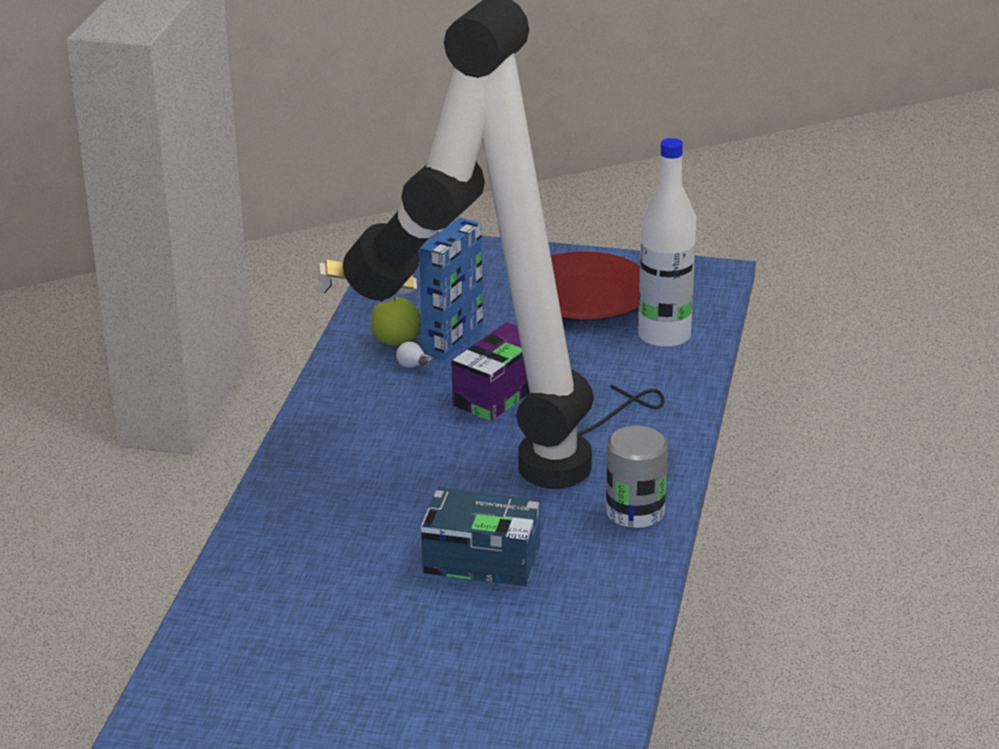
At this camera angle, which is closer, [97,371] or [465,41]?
[465,41]

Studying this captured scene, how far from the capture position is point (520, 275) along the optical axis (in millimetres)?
2538

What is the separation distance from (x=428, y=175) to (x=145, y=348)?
193.2 cm

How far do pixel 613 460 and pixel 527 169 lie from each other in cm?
37.2

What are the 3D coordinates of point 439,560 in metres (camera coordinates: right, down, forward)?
(-0.072, 0.223, 2.499)

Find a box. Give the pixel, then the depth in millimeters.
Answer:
(481,536), 2466 millimeters

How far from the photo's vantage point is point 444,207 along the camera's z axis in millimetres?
2466

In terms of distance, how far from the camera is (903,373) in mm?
4646

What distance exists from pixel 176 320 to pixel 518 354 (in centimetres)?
157.4

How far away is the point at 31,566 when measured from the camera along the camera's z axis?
13.355ft

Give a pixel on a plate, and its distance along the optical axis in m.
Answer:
(595, 284), 3.105 m

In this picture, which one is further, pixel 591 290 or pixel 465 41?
pixel 591 290

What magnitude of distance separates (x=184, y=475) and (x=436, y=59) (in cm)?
139.2

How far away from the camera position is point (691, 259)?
2.904m

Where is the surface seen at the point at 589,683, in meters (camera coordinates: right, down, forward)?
(0.102, 0.348, 2.340)

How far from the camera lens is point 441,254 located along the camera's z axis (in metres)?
2.842

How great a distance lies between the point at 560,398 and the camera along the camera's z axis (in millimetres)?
2609

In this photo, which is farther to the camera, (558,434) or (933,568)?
(933,568)

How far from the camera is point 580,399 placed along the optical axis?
2.634 meters
